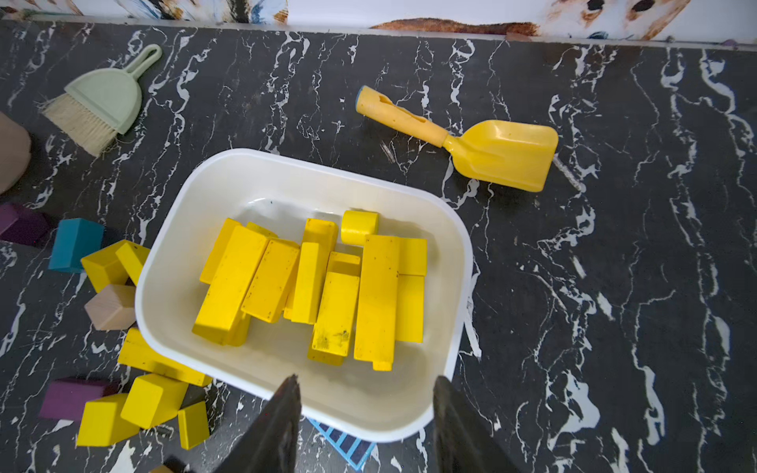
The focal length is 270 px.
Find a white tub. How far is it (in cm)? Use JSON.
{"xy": [248, 184], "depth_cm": 25.7}
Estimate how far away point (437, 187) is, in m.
0.273
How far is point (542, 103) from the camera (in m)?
0.286
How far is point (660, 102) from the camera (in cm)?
27.4
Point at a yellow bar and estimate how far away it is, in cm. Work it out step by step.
Position in the image: (219, 317)
Edges: (213, 278), (246, 291)
Size in the image = sqrt((246 - 213)**2 + (291 - 278)**2) = 35 px
True size ~ 2.9 cm
Depth = focal length * true size / size in the image = 270 * 2.9 / 35 = 22.4 cm
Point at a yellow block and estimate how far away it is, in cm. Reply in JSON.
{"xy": [103, 429], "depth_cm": 21.7}
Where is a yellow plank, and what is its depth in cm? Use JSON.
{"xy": [332, 330], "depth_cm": 21.5}
